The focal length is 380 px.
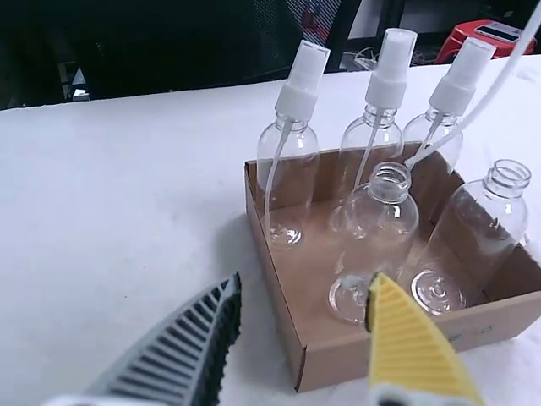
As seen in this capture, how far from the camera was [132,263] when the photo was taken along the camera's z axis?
300 mm

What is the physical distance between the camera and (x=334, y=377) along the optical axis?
0.750 feet

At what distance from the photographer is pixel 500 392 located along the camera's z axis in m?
0.24

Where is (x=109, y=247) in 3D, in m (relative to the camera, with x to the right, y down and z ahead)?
(-0.132, 0.035, 0.311)

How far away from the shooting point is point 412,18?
7.841 feet

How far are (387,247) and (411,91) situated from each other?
1.183ft

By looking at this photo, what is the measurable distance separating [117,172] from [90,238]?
86 mm

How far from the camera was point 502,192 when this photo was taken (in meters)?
0.20

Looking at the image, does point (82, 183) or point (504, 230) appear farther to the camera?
point (82, 183)

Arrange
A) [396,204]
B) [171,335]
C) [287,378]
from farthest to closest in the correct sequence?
[287,378], [396,204], [171,335]

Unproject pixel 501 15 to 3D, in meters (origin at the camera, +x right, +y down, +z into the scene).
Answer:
(1.323, -1.081, 2.185)

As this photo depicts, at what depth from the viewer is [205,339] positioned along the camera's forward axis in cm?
9.9

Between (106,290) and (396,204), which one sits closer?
(396,204)

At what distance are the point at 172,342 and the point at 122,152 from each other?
34.7 centimetres

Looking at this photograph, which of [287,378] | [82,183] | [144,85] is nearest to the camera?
[287,378]

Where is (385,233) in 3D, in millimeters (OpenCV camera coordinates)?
(61, 16, 206)

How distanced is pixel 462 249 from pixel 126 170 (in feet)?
1.01

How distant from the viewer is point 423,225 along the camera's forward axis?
0.33m

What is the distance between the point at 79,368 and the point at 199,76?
0.54 m

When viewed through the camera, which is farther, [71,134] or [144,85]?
[144,85]

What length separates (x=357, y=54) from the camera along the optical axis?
2321 millimetres

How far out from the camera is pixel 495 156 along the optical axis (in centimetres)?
41.1

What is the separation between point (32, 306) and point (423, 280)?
28.1 cm
